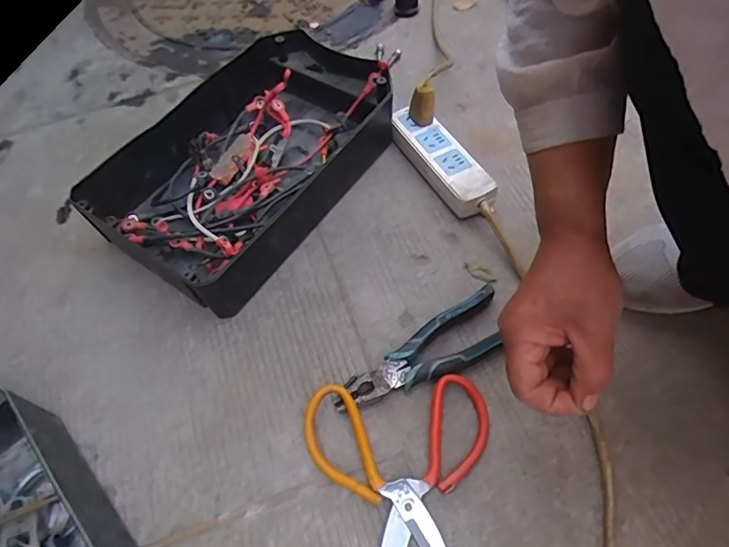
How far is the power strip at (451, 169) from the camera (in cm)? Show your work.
Edges: (393, 112), (479, 212)
True size across the line of sight ≈ 16.2 cm
Size in the image = √((479 − 393)² + (212 − 112)²) = 132 px
Focal length ≈ 480 px
Depth = focal length × true size ÷ size in the image = 480 × 16.2 ÷ 132 = 58.9 cm
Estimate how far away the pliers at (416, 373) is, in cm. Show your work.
Edges: (345, 387), (493, 293)
True size across the line of sight ≈ 17.1 cm
Size in the image = √((493 − 345)² + (387 − 293)²) = 175 px
Depth = focal length × true size ÷ size in the image = 480 × 17.1 ÷ 175 = 46.9 cm
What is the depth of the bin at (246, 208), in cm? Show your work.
Edges: (371, 60), (168, 283)
True size across the line of sight ≈ 36.3 cm
Size in the image = √((371 − 168)² + (283 − 60)²) = 302 px
Depth = focal length × true size ÷ size in the image = 480 × 36.3 ÷ 302 = 57.7 cm
